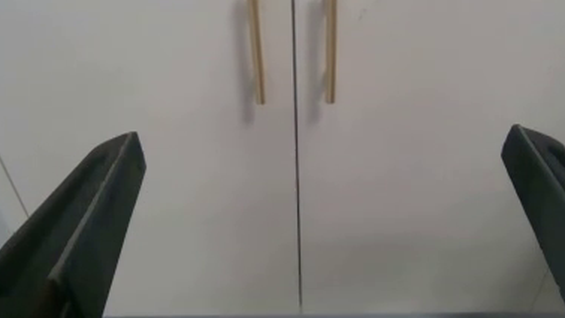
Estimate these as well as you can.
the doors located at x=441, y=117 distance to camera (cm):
60
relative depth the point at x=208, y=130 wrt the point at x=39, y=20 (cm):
9
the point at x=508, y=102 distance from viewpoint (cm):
58
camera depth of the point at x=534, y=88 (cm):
57
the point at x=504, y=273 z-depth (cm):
78
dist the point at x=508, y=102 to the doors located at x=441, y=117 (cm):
8
